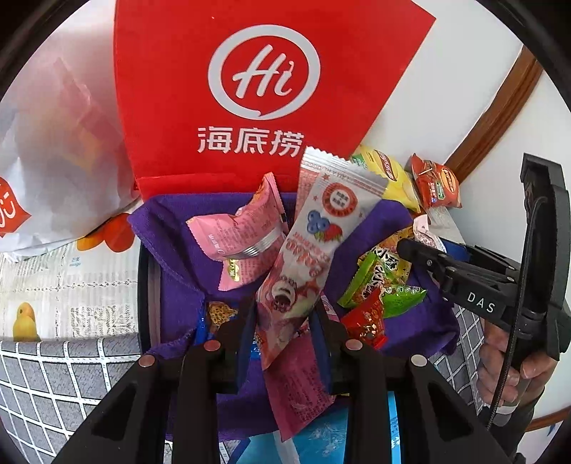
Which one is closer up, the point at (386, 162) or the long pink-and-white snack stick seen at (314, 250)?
The long pink-and-white snack stick seen at (314, 250).

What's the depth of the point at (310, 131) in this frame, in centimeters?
17.9 centimeters.

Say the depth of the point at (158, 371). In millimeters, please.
62 millimeters.

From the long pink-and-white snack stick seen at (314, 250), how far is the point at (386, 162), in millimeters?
326 millimeters.

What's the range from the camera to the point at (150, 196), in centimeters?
19.5 centimeters.

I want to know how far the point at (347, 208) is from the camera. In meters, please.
0.069 meters.

